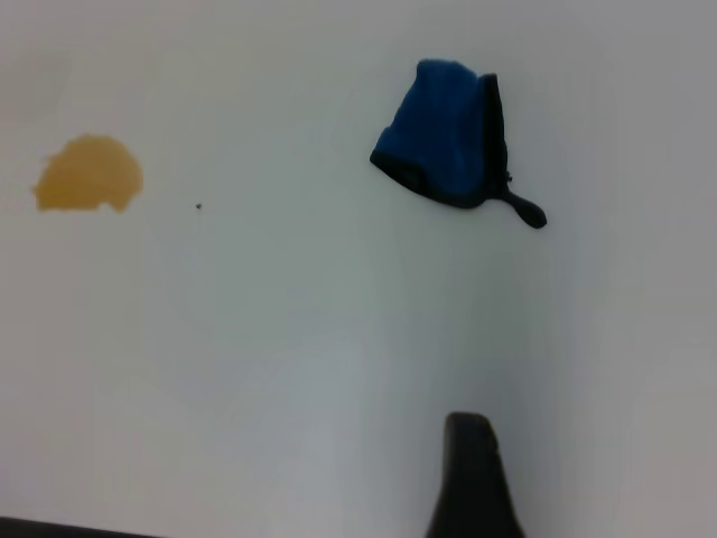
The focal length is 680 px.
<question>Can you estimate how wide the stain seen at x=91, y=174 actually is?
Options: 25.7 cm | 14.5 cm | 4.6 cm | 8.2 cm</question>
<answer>8.2 cm</answer>
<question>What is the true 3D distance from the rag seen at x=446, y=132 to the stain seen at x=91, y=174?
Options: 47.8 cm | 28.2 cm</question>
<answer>28.2 cm</answer>
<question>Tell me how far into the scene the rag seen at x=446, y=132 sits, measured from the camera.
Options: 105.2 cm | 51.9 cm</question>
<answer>51.9 cm</answer>
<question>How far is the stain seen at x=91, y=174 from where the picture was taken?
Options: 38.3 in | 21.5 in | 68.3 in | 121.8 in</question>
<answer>21.5 in</answer>
